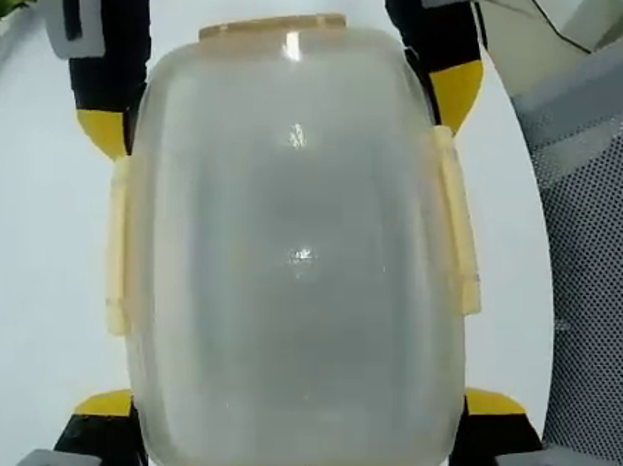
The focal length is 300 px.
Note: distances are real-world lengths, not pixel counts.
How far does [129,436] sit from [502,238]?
0.671 feet

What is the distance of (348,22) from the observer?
0.194 metres

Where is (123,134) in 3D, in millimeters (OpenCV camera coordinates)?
(-72, -39, 96)

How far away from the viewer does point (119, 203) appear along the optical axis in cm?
8.7

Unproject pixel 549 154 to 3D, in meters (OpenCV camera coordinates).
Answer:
(0.185, -0.065, 0.176)

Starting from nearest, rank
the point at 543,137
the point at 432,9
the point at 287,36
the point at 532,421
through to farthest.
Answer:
the point at 432,9
the point at 287,36
the point at 532,421
the point at 543,137

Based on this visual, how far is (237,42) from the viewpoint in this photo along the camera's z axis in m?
0.103

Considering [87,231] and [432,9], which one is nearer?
[432,9]

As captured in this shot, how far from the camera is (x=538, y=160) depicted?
186 mm

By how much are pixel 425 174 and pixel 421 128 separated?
0.057ft

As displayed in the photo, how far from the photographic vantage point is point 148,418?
7.2 centimetres

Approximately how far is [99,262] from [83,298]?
0.028 meters

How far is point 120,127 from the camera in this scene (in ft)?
0.308

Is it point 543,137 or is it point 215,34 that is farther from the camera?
point 543,137

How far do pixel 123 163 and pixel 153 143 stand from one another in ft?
0.043

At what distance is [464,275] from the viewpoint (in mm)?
85

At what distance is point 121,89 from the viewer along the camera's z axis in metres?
0.083
